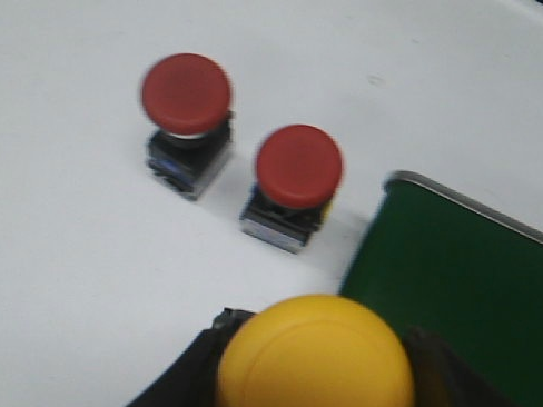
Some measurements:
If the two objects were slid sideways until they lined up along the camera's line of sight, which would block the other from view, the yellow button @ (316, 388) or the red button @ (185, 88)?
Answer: the yellow button
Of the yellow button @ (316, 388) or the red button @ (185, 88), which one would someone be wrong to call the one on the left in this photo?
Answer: the yellow button
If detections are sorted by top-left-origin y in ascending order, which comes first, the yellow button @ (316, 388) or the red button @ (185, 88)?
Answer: the red button
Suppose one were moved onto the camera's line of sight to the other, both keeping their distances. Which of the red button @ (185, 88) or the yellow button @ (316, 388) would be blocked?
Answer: the red button
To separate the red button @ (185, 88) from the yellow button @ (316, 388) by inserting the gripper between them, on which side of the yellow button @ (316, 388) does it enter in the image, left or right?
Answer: left
